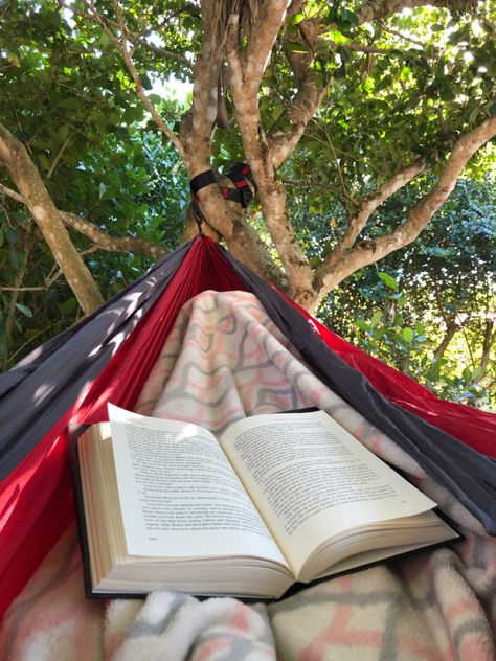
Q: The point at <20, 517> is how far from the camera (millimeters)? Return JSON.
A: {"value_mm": 613}
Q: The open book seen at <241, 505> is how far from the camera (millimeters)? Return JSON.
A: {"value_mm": 636}
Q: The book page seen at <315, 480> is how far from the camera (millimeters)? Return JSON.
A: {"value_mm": 660}
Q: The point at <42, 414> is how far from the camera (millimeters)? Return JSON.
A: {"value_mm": 692}
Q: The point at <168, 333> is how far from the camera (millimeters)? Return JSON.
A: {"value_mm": 900}
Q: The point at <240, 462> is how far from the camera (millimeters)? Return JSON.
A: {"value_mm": 694}
